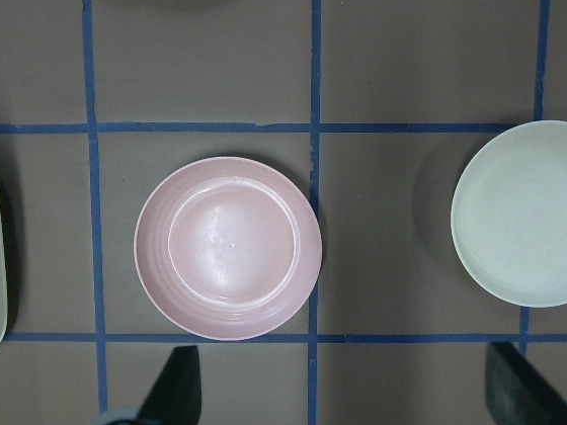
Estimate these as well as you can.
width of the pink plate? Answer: approx. 204 millimeters
